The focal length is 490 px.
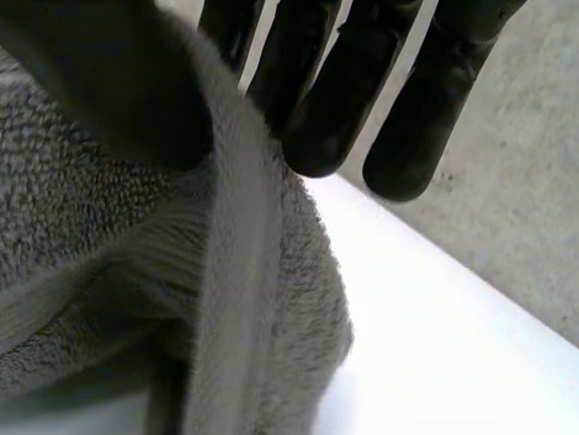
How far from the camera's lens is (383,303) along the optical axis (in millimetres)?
443

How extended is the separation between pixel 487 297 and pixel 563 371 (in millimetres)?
96

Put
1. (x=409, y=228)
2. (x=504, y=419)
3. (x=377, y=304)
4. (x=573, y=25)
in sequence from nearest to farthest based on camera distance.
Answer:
(x=504, y=419), (x=377, y=304), (x=573, y=25), (x=409, y=228)

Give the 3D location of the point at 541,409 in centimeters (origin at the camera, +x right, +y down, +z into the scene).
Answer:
(19.8, 15.1, 40.3)

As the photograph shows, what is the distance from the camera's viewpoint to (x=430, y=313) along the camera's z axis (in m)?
0.463

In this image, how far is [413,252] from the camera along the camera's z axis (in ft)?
1.833

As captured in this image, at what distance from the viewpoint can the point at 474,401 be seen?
37.3cm

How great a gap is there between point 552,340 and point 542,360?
6.3cm

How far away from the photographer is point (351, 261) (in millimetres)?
478

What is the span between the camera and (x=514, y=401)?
1.297ft

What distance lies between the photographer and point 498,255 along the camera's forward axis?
582 mm

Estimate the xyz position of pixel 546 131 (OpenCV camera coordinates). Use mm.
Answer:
(277, -94, 540)

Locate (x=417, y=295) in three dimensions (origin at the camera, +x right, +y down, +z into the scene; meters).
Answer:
(0.122, 0.074, 0.482)

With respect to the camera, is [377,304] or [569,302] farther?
[569,302]

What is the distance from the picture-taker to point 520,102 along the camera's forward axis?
0.546 metres

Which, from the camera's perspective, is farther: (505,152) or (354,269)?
(505,152)

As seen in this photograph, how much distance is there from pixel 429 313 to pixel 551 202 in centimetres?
20.6

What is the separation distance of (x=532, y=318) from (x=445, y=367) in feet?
0.701

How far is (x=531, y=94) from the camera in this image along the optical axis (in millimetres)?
540

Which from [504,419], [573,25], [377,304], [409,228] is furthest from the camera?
[409,228]

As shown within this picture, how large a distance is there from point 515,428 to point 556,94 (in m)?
0.348

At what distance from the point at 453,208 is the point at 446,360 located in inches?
9.40

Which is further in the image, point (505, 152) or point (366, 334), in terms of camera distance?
point (505, 152)
